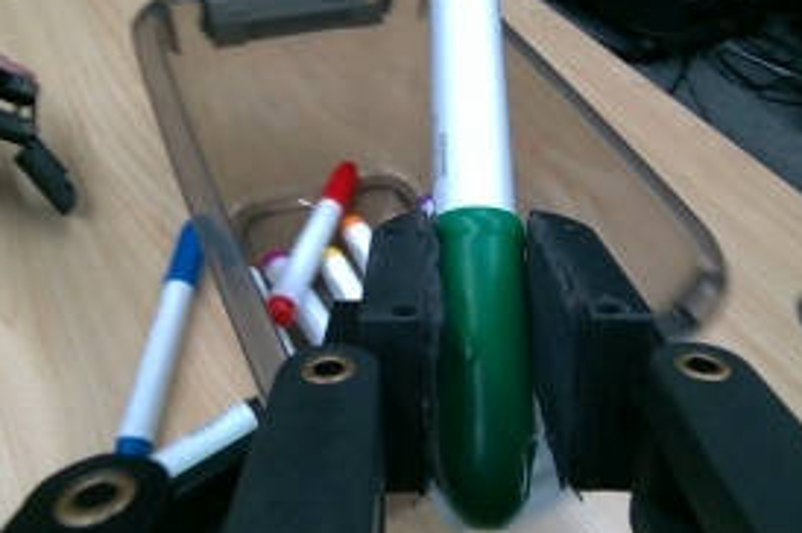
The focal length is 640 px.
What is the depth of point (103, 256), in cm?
33.8
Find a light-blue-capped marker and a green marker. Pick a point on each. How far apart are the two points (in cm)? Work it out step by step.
Light-blue-capped marker: at (153, 379), depth ≈ 28.2 cm
Green marker: at (484, 417), depth ≈ 8.7 cm
Difference across the image ≈ 13.6 cm
Depth difference = 28.2 - 8.7 = 19.5 cm
Straight-line distance = √(difference across the image² + depth difference²) = √(13.6² + 19.5²) = 23.8 cm
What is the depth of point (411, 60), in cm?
35.7
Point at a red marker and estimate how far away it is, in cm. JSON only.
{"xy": [291, 285], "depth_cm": 31.3}
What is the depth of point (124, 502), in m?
0.06
